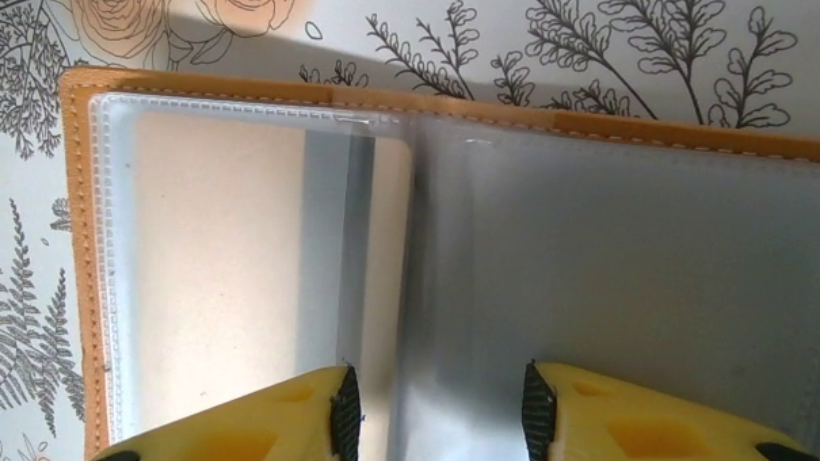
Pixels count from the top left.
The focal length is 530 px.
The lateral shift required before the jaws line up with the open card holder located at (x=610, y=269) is 2.6 cm right.
